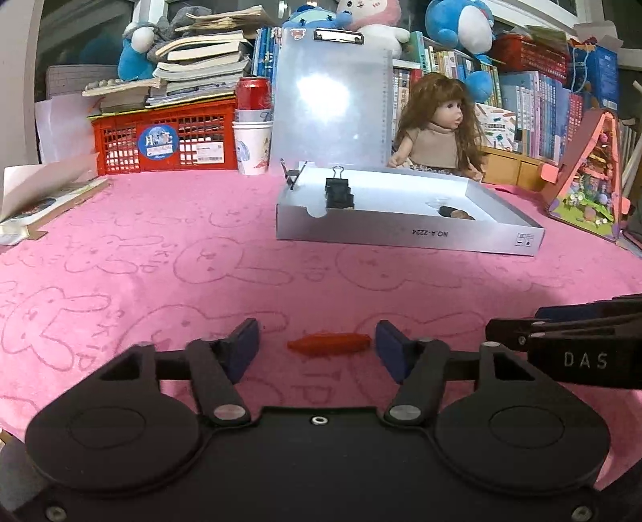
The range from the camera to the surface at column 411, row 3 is 0.554 m.
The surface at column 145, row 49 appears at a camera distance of 0.458 m.
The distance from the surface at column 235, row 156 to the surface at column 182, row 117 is 0.144 m.
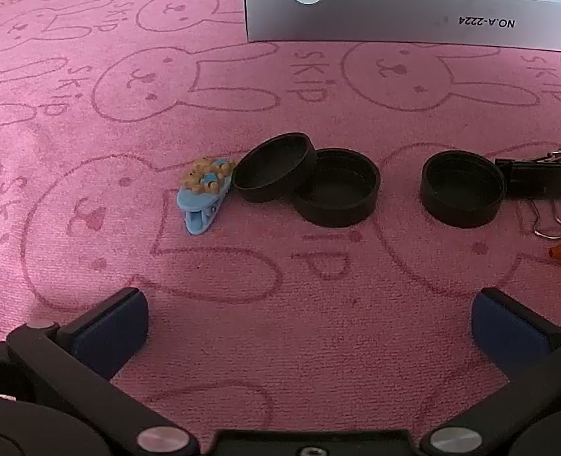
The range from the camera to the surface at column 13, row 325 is 0.155 m.
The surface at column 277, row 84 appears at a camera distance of 0.251 m.
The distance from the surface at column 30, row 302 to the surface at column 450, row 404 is 0.142 m.
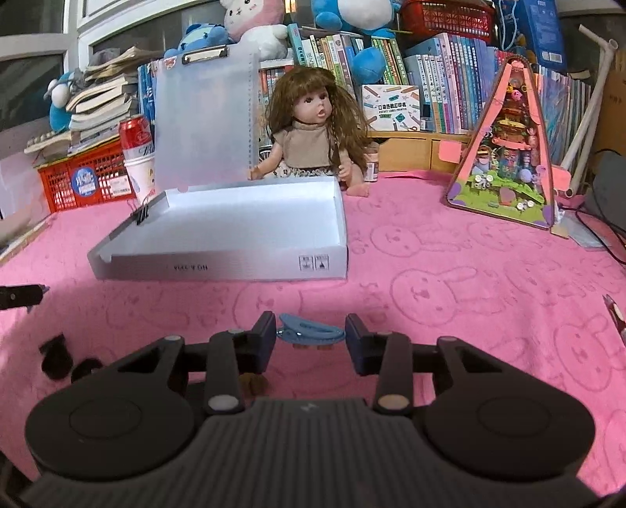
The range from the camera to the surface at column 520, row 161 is 0.327 m.
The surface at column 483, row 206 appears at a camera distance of 0.379 m.
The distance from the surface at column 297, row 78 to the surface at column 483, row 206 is 0.352 m.
